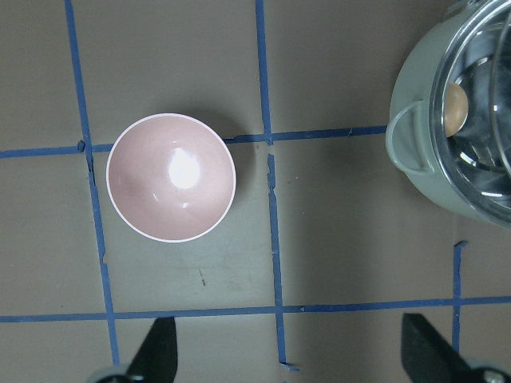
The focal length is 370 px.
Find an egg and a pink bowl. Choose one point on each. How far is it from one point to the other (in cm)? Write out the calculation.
Egg: at (457, 100), depth ≈ 38.9 cm
Pink bowl: at (171, 175), depth ≈ 48.0 cm
Gap across the image ≈ 33.1 cm
Depth gap = 48.0 − 38.9 = 9.1 cm
Distance = √(gap across the image² + depth gap²) = √(33.1² + 9.1²) = 34.3 cm
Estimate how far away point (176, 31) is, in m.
0.462
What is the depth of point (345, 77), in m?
0.461
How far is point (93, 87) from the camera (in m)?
0.478
